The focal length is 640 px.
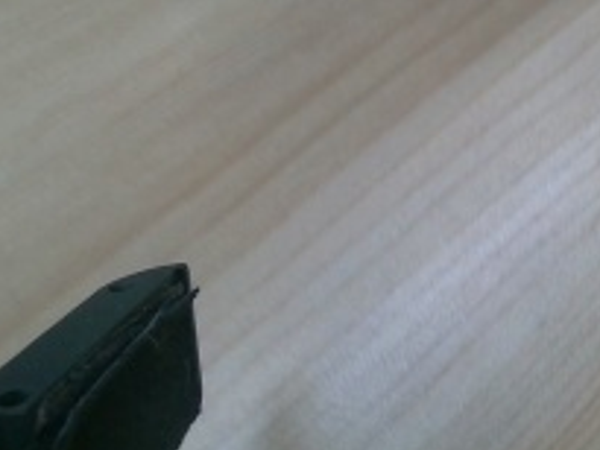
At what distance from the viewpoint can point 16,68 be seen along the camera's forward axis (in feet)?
0.603

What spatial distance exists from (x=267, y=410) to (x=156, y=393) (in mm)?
54

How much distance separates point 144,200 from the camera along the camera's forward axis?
6.36 inches

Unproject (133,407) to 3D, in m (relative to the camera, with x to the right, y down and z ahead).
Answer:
(-0.020, 0.023, 0.081)

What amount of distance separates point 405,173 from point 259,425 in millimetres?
68

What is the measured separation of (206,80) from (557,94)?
0.093 m

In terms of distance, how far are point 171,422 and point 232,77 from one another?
0.106m

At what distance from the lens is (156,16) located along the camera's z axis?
18.6 centimetres

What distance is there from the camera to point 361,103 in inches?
6.52

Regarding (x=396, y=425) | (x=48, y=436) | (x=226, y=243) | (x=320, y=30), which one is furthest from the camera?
(x=320, y=30)

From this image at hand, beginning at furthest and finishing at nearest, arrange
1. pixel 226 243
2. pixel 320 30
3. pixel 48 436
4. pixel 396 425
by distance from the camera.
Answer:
pixel 320 30 → pixel 226 243 → pixel 396 425 → pixel 48 436

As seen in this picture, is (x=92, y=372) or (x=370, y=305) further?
(x=370, y=305)

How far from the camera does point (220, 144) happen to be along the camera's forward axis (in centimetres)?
16.6

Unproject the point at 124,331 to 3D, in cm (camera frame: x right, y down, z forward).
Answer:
(-2.1, 1.3, 8.1)

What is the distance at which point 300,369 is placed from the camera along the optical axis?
0.139 meters

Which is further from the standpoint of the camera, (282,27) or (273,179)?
(282,27)

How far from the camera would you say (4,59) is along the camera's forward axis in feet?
0.609

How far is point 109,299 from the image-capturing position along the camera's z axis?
8.7cm

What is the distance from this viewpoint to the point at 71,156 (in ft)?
0.556

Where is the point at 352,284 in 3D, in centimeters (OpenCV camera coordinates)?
(1.2, 1.4, 14.5)

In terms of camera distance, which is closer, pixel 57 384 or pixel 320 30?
pixel 57 384

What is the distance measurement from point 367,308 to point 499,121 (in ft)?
0.197
